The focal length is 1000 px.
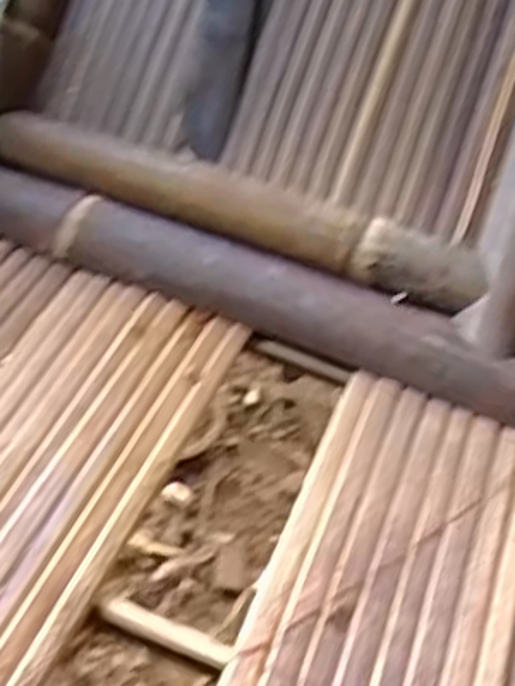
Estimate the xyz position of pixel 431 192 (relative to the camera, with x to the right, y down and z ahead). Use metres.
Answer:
(0.107, -0.092, 0.614)

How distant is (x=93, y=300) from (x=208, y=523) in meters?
0.33

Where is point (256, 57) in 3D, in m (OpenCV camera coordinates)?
(0.000, -0.186, 0.640)

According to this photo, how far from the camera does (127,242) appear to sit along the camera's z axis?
613 mm

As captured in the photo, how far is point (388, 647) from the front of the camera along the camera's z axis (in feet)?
1.59

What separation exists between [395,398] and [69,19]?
1.117 ft

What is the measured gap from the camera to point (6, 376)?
1.844 ft

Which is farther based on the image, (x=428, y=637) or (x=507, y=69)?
(x=507, y=69)

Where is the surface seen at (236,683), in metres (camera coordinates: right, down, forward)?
(-0.010, 0.150, 0.467)

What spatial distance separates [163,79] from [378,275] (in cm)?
19.6

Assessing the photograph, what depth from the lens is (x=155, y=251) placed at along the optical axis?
2.004 feet

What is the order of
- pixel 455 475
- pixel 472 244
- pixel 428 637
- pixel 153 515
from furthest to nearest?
pixel 153 515, pixel 472 244, pixel 455 475, pixel 428 637

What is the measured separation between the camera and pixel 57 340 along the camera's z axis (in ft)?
1.92

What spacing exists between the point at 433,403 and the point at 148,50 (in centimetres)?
29.7

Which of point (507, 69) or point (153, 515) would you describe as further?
point (153, 515)

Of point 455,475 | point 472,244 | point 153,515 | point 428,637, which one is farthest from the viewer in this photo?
point 153,515

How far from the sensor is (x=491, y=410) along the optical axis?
57.5cm

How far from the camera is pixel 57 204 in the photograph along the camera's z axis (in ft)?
2.12

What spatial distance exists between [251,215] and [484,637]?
0.898 feet

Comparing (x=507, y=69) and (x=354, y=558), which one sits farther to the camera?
(x=507, y=69)

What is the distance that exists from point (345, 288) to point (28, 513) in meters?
0.22

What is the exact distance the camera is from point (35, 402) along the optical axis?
552 millimetres

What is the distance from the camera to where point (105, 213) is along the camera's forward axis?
62.6cm
